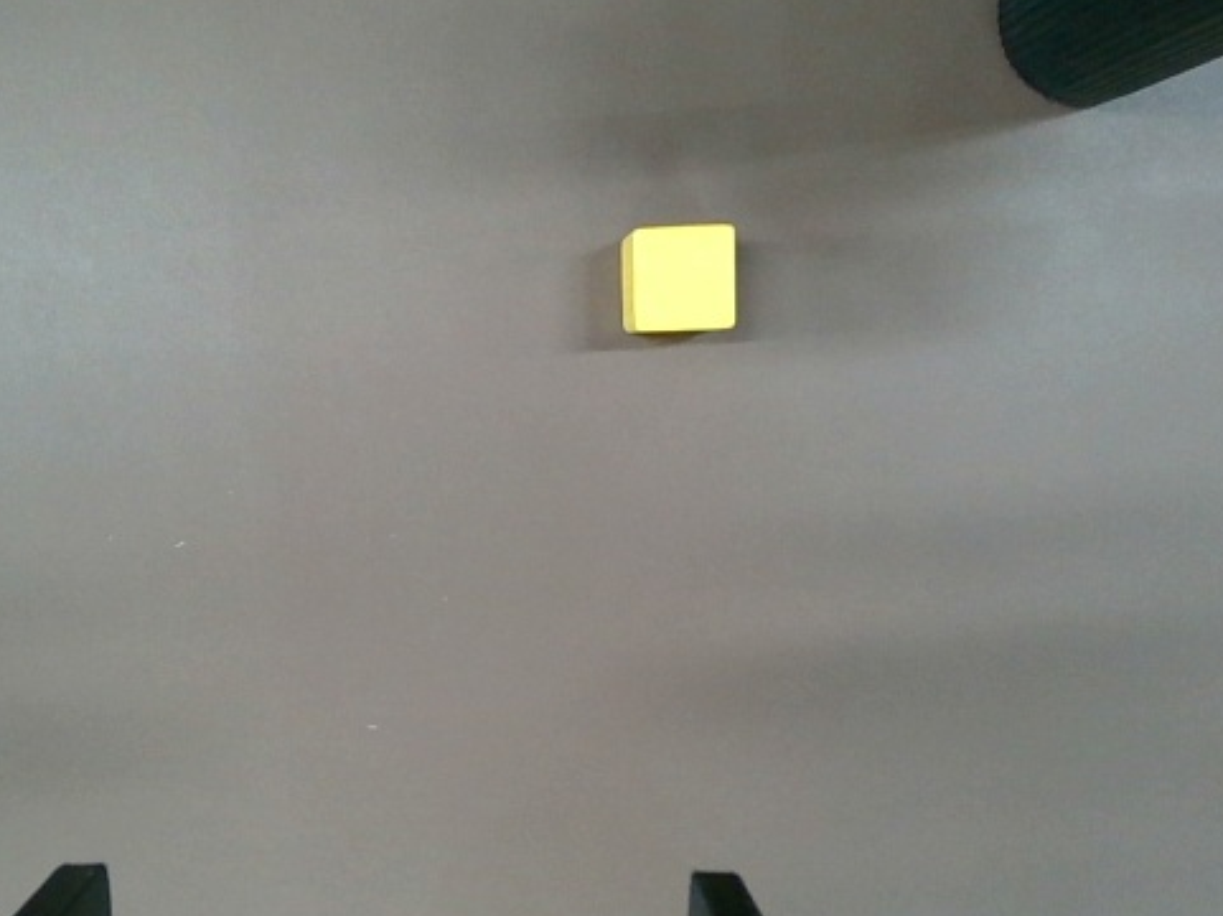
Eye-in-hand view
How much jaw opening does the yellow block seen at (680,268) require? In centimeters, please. 5.4 centimeters
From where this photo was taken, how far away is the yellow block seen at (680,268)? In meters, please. 0.472 meters
